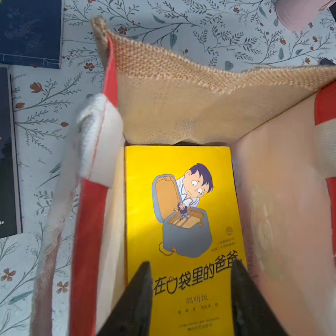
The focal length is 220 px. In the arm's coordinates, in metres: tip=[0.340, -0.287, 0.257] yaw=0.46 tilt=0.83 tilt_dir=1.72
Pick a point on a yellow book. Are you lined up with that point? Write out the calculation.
Yellow book: at (182, 169)
Going straight down, the gripper lands at: (146, 243)
Error right in the image ≈ 0.036 m
Error up in the image ≈ 0.075 m
Image right, in the arm's axes = (cos(yaw), sin(yaw)) = (cos(0.46), sin(0.46)) = (0.896, 0.444)
Image up, in the arm's axes = (-sin(yaw), cos(yaw)) = (-0.444, 0.896)
Move = error right × image right + error up × image up = 0.036 × (0.896, 0.444) + 0.075 × (-0.444, 0.896) = (-0.001, 0.083) m
Target = tip + move = (0.340, -0.287) + (-0.001, 0.083) = (0.339, -0.204) m
Length of the move = √((-0.001)² + 0.083²) = 0.083 m
Lined up (within 0.02 m)? 0.083 ≥ 0.02, so no
